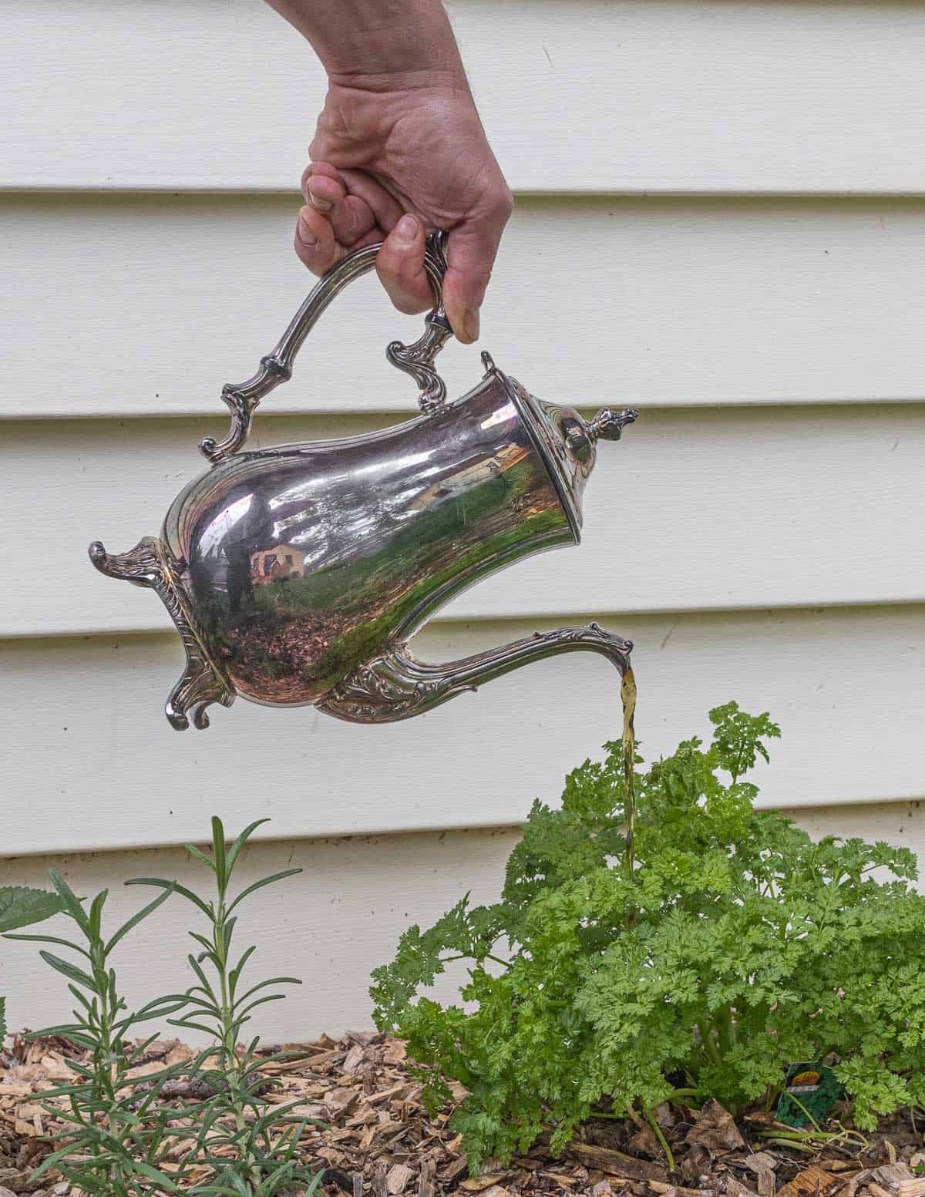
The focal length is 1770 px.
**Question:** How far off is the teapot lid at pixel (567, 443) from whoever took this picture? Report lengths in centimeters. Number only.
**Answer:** 90.3

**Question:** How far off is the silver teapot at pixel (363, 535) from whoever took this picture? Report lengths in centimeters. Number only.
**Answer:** 88.3

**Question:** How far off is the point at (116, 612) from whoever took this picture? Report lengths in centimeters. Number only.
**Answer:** 119.1

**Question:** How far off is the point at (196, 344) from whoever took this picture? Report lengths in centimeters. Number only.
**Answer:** 117.9

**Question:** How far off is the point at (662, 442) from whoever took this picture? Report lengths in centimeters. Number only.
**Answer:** 124.2

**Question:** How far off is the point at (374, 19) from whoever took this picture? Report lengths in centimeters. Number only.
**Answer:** 90.3

